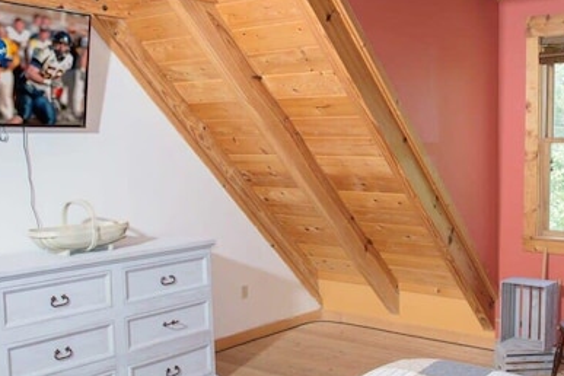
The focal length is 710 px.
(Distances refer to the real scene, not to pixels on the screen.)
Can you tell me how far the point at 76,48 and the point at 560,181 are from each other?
2.81m

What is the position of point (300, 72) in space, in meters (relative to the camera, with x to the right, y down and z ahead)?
(0.10, -0.57, 3.50)

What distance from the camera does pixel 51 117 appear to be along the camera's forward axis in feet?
11.8

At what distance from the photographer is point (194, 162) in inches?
174

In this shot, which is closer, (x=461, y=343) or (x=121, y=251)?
(x=121, y=251)

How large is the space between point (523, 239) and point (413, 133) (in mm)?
1221

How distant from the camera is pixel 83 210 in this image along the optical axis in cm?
385

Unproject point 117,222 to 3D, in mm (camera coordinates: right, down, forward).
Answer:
(-841, 177, 3716)

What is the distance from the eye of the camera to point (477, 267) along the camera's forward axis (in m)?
4.25

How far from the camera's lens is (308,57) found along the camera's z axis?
133 inches

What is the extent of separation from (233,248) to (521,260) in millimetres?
1837

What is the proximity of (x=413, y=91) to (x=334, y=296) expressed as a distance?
2003 millimetres

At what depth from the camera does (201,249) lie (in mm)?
3870

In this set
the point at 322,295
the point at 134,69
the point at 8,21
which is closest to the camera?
the point at 8,21

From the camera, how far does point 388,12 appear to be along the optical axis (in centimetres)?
351

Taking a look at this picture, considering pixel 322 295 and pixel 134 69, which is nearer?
pixel 134 69

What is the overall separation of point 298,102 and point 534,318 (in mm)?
1791

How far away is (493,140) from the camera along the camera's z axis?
14.2 feet

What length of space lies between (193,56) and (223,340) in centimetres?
185

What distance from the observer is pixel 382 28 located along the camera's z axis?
137 inches

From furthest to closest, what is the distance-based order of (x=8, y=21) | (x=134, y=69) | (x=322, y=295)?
(x=322, y=295) > (x=134, y=69) > (x=8, y=21)

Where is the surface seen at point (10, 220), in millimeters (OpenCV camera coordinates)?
(-1306, 161, 3545)
